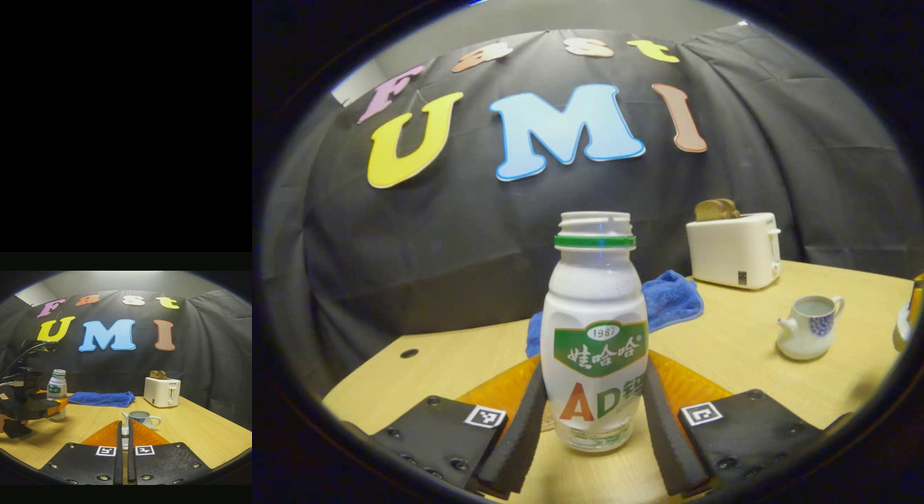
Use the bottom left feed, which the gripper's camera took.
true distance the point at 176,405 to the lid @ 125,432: 20.8 in
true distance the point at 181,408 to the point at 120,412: 13.3 in
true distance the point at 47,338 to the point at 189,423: 41.5 in
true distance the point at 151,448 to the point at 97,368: 24.6 in
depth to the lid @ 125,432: 4.0 in
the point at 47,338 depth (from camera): 22.7 in
